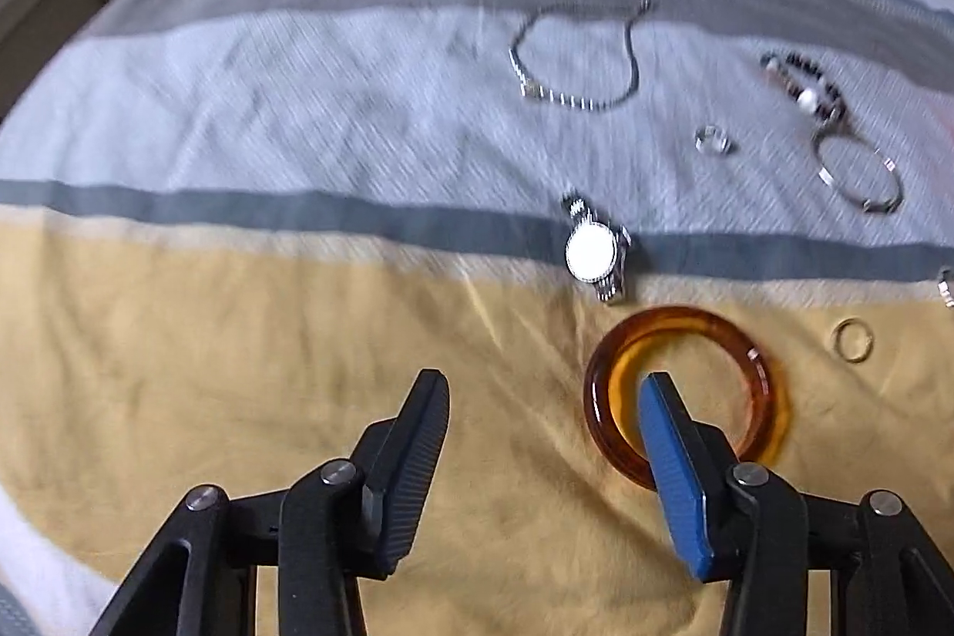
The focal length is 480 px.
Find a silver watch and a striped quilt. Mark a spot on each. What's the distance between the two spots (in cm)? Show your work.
Silver watch: at (599, 244), depth ≈ 20.0 cm
Striped quilt: at (283, 185), depth ≈ 20.5 cm
Difference in the image plane ≈ 15.3 cm
Depth difference = 20.5 - 20.0 = 0.5 cm
Total distance = sqrt(difference in the image plane^2 + depth difference^2) = sqrt(15.3^2 + 0.5^2) = 15.3 cm
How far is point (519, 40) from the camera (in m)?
0.283
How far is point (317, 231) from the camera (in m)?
0.193
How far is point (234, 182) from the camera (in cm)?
20.3
